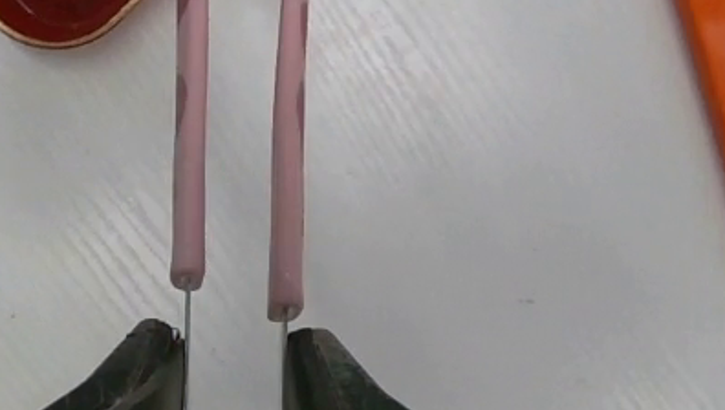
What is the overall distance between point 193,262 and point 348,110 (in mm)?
149

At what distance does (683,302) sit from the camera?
30.0cm

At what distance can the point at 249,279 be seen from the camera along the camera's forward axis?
0.933 feet

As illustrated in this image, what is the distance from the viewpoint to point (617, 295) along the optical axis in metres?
0.30

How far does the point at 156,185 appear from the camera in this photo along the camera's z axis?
0.909 feet

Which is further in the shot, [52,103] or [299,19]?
[52,103]

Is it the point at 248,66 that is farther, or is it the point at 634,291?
the point at 634,291

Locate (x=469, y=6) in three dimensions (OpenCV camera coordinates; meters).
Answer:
(0.035, -0.067, 0.280)

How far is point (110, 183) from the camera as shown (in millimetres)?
275

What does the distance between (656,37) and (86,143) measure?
0.656 ft

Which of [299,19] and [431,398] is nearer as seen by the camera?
[299,19]

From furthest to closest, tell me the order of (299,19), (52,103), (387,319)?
(387,319) > (52,103) > (299,19)

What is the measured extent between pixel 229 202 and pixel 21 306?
0.09m

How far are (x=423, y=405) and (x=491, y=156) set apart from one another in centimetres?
9.4

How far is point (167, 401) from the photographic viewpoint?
10.4 cm

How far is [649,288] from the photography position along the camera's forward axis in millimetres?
298

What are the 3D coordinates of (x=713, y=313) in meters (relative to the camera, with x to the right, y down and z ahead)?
(0.124, 0.040, 0.302)

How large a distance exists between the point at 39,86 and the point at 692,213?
235 mm

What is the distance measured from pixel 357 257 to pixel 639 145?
105 millimetres

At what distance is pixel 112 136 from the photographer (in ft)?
0.90

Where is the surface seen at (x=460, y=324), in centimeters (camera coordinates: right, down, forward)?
(3.5, 4.4, 29.4)

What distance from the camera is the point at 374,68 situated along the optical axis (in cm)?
27.9

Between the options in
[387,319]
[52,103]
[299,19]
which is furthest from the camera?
[387,319]
